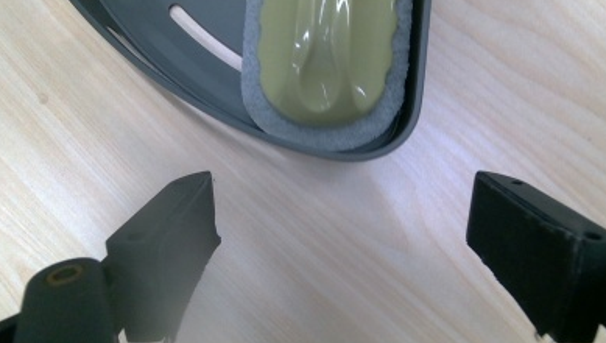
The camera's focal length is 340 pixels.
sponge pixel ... (329, 49)
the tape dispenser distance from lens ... not in this picture
